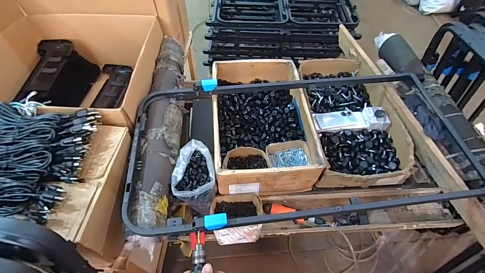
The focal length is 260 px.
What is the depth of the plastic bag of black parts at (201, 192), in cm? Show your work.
Opposite edges: (196, 139), (196, 212)
Actual size ~ 23.8 cm
Size in pixels = 212 - 139 = 73 px
Distance = focal length * actual size / size in pixels = 260 * 23.8 / 73 = 84.8 cm
